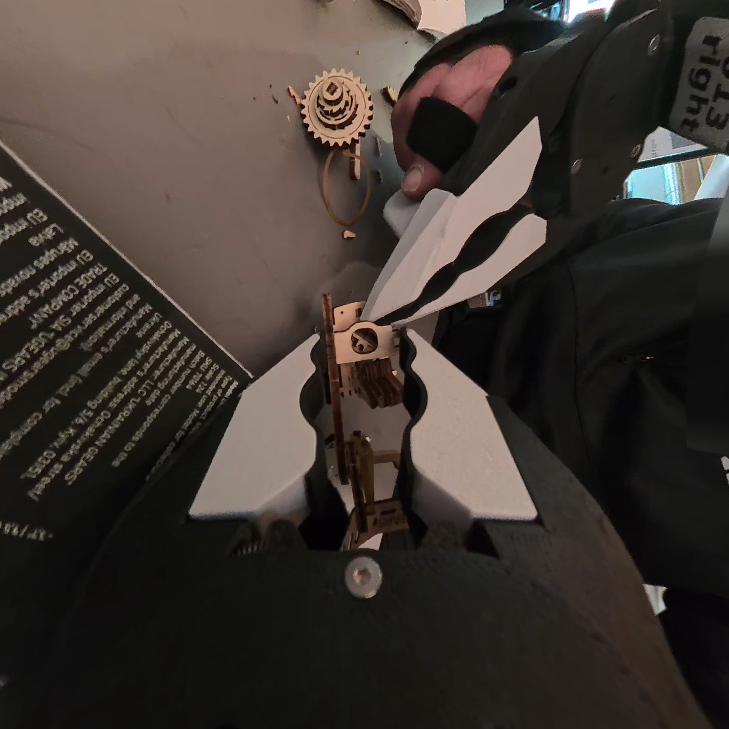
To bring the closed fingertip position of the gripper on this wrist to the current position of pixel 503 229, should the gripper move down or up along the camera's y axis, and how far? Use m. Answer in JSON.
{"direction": "up", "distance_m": 0.048}

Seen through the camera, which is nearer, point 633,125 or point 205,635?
point 205,635

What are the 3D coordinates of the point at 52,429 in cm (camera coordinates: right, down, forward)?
(-6.2, 1.3, 6.1)

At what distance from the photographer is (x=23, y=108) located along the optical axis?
7.2 cm

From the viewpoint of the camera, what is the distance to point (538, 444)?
0.253ft

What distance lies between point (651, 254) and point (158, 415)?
1.447 feet

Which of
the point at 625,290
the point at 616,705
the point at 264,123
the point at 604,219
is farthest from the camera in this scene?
the point at 604,219

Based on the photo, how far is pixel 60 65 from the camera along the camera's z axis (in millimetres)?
77

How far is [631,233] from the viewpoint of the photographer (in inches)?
13.56

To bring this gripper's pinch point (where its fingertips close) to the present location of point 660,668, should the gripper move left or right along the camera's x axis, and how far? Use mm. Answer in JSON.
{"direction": "right", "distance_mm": 42}

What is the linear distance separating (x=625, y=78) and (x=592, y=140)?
2.0 centimetres

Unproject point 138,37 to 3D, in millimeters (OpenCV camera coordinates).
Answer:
(-67, -97, 91)

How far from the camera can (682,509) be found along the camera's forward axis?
24.5 cm

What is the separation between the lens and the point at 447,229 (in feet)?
0.406

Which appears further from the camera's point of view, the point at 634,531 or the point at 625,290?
the point at 625,290

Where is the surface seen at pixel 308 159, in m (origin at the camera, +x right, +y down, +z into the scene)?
(-0.029, -0.105, 0.157)

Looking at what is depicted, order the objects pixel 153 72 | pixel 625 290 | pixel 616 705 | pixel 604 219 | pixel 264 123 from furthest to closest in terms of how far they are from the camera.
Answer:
pixel 604 219
pixel 625 290
pixel 264 123
pixel 153 72
pixel 616 705

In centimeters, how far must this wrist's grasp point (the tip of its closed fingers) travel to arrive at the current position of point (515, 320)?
26.1

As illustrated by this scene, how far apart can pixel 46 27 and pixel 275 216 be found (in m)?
0.077

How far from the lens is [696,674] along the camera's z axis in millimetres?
246

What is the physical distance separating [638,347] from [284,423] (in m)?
0.352

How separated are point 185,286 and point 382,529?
0.400 ft

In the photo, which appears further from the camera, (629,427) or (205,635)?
(629,427)

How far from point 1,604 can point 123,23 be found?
145mm

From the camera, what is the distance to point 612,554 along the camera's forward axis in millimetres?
55

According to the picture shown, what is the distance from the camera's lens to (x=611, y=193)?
155 millimetres

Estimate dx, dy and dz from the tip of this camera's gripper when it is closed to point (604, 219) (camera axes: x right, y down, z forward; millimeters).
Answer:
(286, -158, 214)
